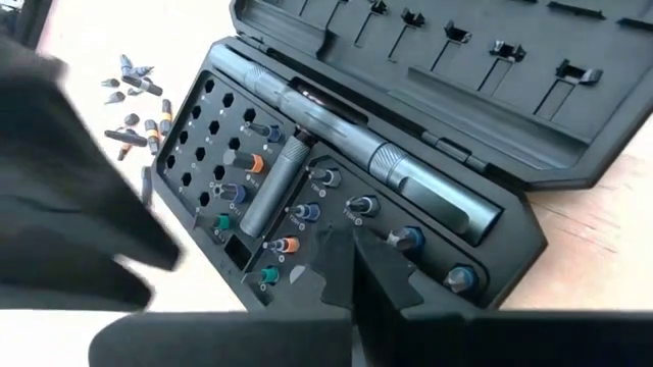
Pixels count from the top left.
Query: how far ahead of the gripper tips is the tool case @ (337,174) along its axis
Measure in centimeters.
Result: Approximately 1.9 cm
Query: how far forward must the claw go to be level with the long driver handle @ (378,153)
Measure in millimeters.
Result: Approximately 13 mm
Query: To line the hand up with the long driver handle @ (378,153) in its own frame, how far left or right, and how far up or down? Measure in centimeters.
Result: 0.7 cm right / 2.6 cm up
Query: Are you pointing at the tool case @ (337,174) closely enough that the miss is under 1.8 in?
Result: Yes
